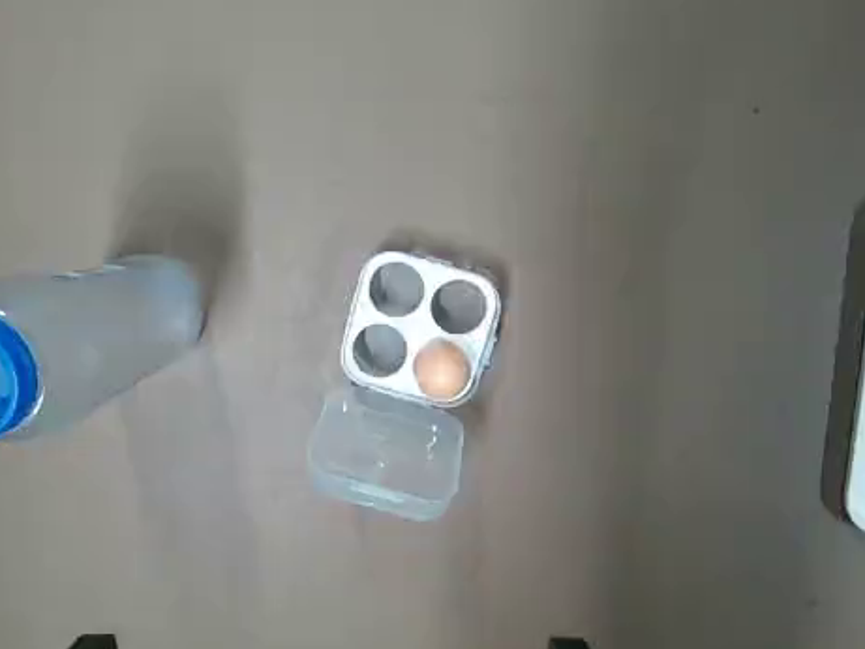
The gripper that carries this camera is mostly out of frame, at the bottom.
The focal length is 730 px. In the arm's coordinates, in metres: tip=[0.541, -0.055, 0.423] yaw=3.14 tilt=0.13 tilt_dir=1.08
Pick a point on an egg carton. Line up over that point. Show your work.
Egg carton: at (413, 299)
Where the gripper would land: (406, 353)
Error right in the image ≈ 0.006 m
Error up in the image ≈ 0.039 m
Image right, in the arm's axes = (cos(yaw), sin(yaw)) = (cos(3.14), sin(3.14)) = (-1.000, 0.002)
Image up, in the arm's axes = (-sin(yaw), cos(yaw)) = (-0.002, -1.000)
Move = error right * image right + error up * image up = 0.006 * (-1.000, 0.002) + 0.039 * (-0.002, -1.000) = (-0.006, -0.039) m
New position = tip + move = (0.541, -0.055) + (-0.006, -0.039) = (0.535, -0.094) m
Length of the move = sqrt((-0.006)^2 + (-0.039)^2) = 0.039 m
Lined up before the move (within 0.02 m)? 0.039 >= 0.02, so no
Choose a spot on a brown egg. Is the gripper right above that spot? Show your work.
Brown egg: at (441, 364)
Where the gripper would land: (406, 353)
Error right in the image ≈ 0.026 m
Error up in the image ≈ -0.005 m
Image right, in the arm's axes = (cos(yaw), sin(yaw)) = (cos(3.14), sin(3.14)) = (-1.000, 0.002)
Image up, in the arm's axes = (-sin(yaw), cos(yaw)) = (-0.002, -1.000)
Move = error right * image right + error up * image up = 0.026 * (-1.000, 0.002) + (-0.005) * (-0.002, -1.000) = (-0.026, 0.005) m
New position = tip + move = (0.541, -0.055) + (-0.026, 0.005) = (0.515, -0.050) m
Length of the move = sqrt((-0.026)^2 + 0.005^2) = 0.026 m
Lined up (within 0.02 m)? 0.026 >= 0.02, so no
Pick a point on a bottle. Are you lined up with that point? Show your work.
Bottle: at (21, 355)
Where the gripper would land: (406, 353)
Error right in the image ≈ -0.176 m
Error up in the image ≈ 0.032 m
Image right, in the arm's axes = (cos(yaw), sin(yaw)) = (cos(3.14), sin(3.14)) = (-1.000, 0.002)
Image up, in the arm's axes = (-sin(yaw), cos(yaw)) = (-0.002, -1.000)
Move = error right * image right + error up * image up = -0.176 * (-1.000, 0.002) + 0.032 * (-0.002, -1.000) = (0.176, -0.032) m
New position = tip + move = (0.541, -0.055) + (0.176, -0.032) = (0.717, -0.087) m
Length of the move = sqrt(0.176^2 + (-0.032)^2) = 0.179 m
Lined up (within 0.02 m)? 0.179 >= 0.02, so no
